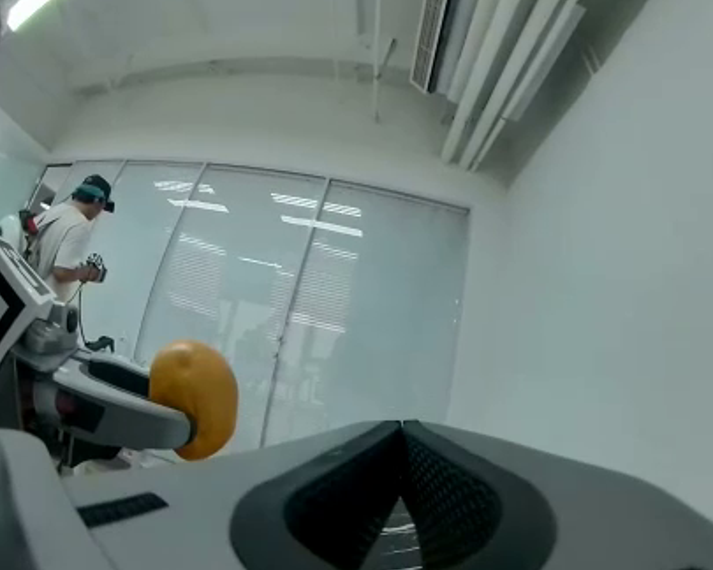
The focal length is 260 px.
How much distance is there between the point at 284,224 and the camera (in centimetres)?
193.2

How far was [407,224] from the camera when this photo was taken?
189.6cm

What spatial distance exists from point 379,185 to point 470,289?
1.039 meters

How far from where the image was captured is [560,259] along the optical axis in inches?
41.18

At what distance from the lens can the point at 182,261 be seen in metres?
1.905

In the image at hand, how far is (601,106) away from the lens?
2.588 ft

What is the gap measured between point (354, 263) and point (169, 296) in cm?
138.3

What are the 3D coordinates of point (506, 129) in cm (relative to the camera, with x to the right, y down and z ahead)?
(132.5, -147.1, 200.8)

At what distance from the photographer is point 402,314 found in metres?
1.707

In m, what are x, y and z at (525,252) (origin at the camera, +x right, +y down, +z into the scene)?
(1.033, -0.209, 1.427)

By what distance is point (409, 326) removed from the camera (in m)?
1.682

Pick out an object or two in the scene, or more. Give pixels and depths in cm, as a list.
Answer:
- orange (196, 396): 16.6 cm

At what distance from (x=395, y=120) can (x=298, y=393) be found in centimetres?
233.1

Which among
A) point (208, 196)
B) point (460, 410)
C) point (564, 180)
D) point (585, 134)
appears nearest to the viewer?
point (585, 134)

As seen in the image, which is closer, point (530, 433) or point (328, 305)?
point (530, 433)

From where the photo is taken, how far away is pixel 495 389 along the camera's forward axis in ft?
4.640

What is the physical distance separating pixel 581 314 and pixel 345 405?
1.371 metres

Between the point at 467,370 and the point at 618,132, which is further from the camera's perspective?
the point at 467,370
